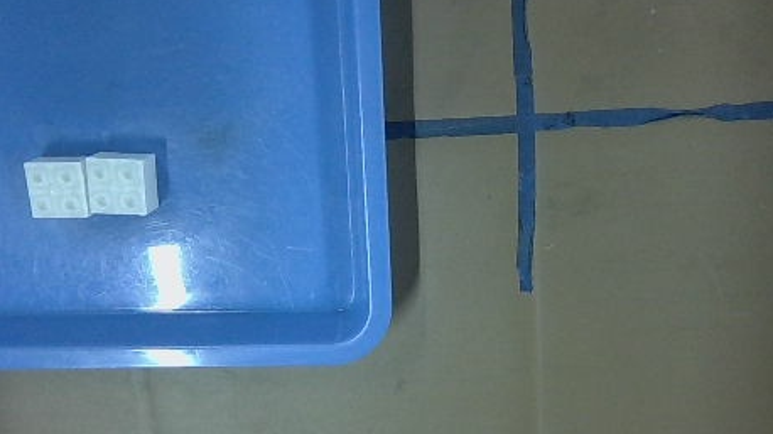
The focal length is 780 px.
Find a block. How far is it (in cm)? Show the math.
Pixel: (120, 178)
Endpoints: (88, 184), (156, 184)
Span in pixels = 156 - 88 = 68 px
Actual span: about 3.6 cm
Depth = focal length * actual span / span in pixels = 780 * 3.6 / 68 = 41.3 cm
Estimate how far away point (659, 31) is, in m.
0.432
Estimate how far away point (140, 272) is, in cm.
47.3
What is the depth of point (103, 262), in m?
0.471
